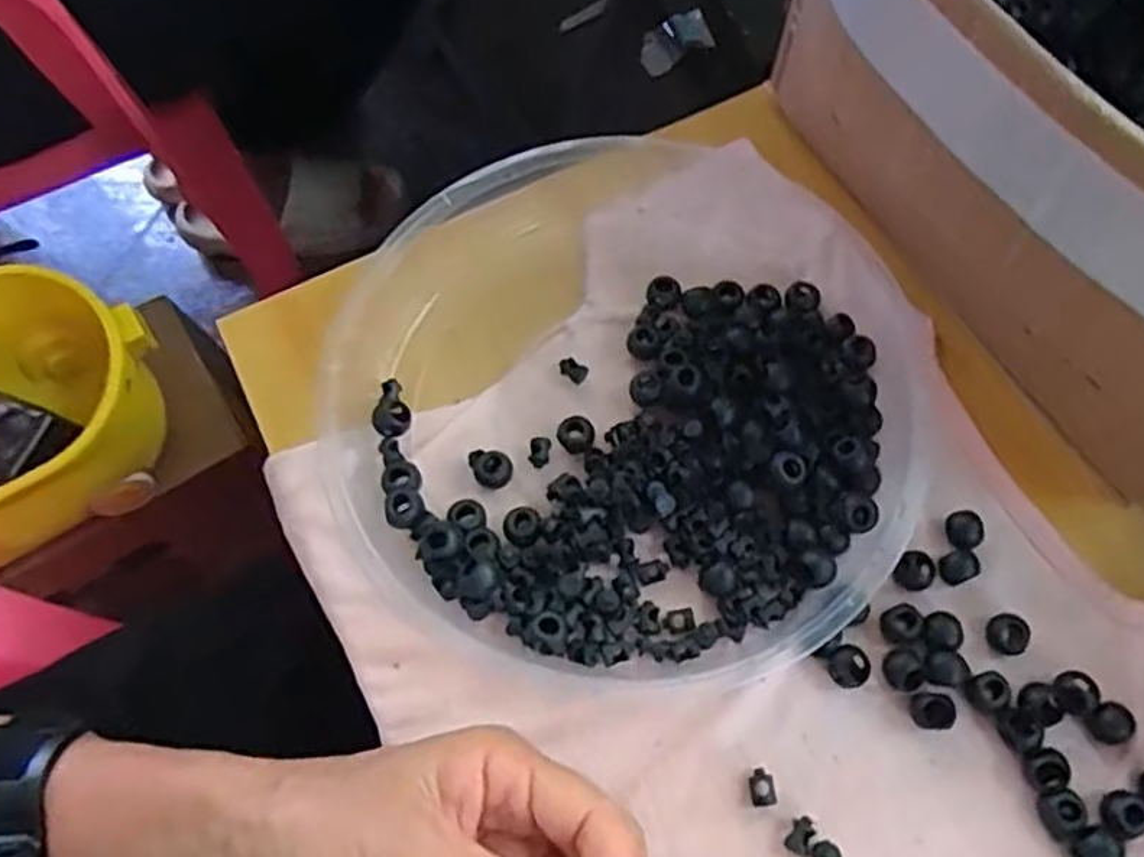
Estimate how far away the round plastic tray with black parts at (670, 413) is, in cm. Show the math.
Edge pixels: (321, 409), (929, 409)
Physical span ≈ 26.0 cm
Apparent span = 929 - 321 = 608 px
Focal length ≈ 840 px
Depth = focal length · physical span / apparent span = 840 · 26.0 / 608 = 35.9 cm
